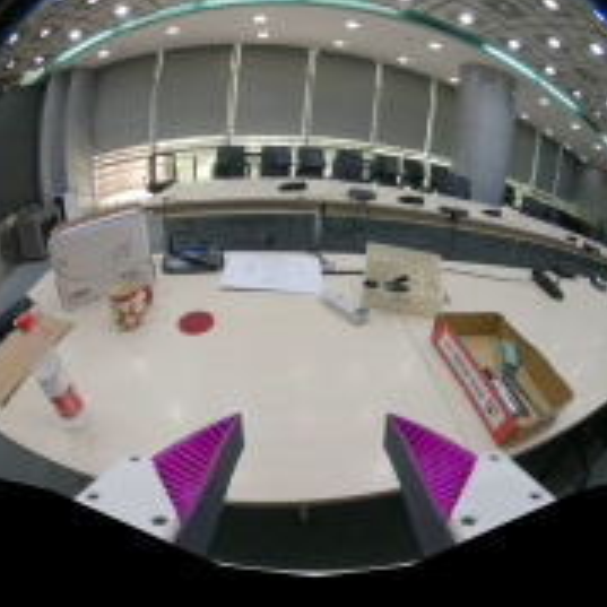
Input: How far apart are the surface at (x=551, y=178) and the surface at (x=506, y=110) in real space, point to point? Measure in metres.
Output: 4.90 m
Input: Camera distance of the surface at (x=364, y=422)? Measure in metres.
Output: 0.46 m
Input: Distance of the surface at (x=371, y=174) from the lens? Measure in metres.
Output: 5.19 m
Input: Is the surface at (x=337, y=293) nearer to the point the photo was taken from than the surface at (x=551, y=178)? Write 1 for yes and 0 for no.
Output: 1
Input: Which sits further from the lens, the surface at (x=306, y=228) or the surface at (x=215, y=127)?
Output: The surface at (x=215, y=127)
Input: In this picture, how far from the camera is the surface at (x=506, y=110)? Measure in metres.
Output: 2.87 m
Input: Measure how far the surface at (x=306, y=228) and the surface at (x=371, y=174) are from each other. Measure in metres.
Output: 2.71 m
